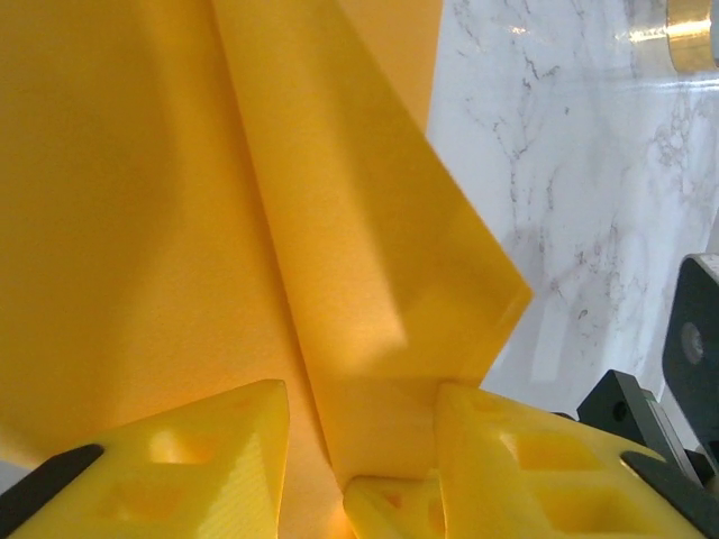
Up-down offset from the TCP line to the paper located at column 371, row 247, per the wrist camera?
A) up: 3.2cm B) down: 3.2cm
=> A
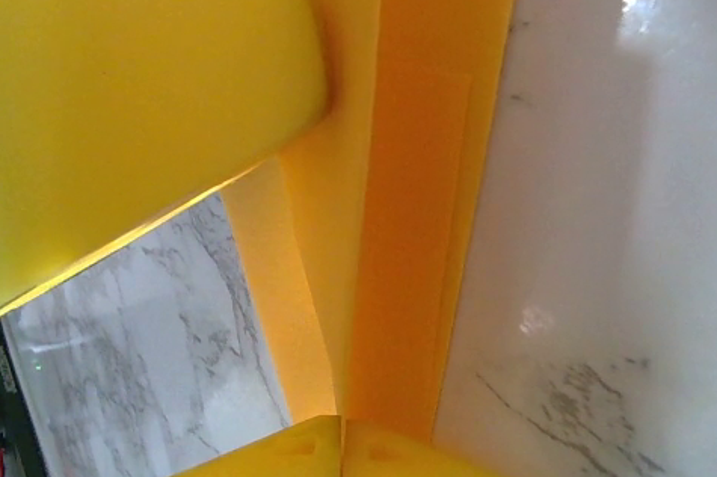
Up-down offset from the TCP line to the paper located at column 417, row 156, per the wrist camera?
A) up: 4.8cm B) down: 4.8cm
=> A
